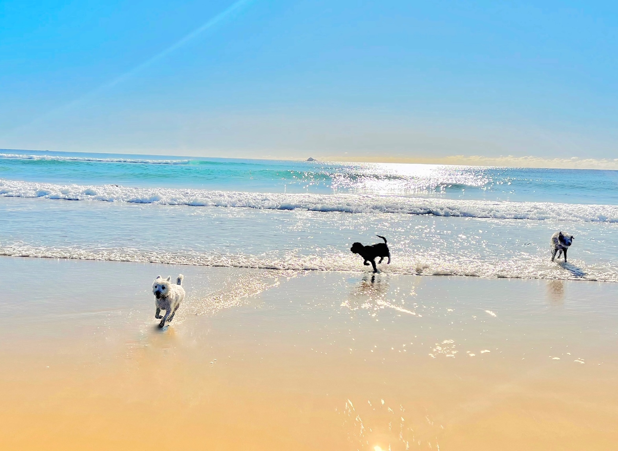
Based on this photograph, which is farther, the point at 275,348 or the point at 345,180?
the point at 345,180

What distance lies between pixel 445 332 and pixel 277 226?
30.8ft

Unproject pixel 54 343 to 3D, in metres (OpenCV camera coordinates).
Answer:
(-2.95, 1.37, 4.73)

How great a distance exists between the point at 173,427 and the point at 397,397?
6.47ft

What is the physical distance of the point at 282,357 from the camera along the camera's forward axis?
4547mm

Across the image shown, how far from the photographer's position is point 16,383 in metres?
3.83

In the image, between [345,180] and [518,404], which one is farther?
[345,180]

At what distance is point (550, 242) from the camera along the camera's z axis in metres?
11.6

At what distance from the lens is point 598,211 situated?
20688 mm

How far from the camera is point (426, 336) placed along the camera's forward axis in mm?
5270

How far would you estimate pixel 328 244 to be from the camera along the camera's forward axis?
11.3 m

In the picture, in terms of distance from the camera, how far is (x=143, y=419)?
3.36m

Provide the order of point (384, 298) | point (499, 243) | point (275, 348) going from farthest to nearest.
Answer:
point (499, 243), point (384, 298), point (275, 348)

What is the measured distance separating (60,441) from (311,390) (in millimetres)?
2049

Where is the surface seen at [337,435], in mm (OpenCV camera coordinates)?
(227, 1671, 3248)

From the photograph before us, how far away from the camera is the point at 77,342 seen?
478cm

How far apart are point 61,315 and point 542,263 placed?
32.8 ft

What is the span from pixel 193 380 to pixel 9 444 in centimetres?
147

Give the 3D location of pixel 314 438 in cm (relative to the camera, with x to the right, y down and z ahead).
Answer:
(4, 167, 321)

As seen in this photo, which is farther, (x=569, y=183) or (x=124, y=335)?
(x=569, y=183)

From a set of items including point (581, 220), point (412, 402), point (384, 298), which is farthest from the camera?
point (581, 220)

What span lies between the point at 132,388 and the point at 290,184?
37514 millimetres

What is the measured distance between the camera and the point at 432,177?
71812 millimetres
